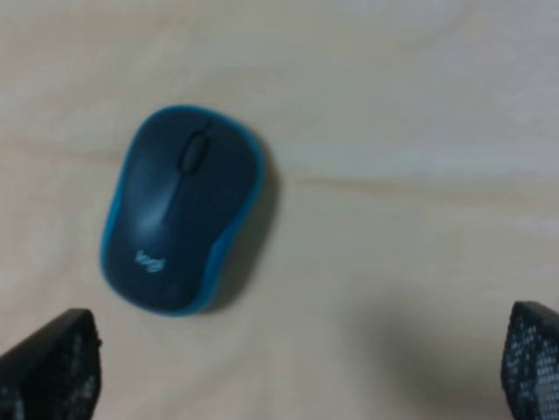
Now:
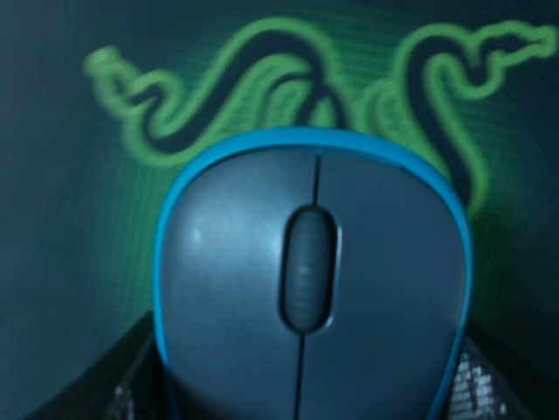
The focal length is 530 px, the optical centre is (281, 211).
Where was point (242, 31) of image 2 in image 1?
out of view
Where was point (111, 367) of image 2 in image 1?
on the gripper
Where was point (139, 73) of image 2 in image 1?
out of view
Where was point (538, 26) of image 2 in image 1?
out of view
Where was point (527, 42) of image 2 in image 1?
out of view
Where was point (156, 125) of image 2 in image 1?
out of view
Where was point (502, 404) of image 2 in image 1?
on the gripper
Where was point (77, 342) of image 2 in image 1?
on the gripper
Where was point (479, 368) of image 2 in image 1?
on the gripper
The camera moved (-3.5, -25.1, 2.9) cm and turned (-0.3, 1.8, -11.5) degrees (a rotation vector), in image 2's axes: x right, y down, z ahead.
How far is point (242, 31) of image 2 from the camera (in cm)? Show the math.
Match in image 1: out of view, so can't triangulate
Depth by eye ~ 18.7 cm
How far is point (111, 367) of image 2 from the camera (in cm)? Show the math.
Match in image 1: it moves with the camera, so can't triangulate
Depth by eye ~ 10.1 cm
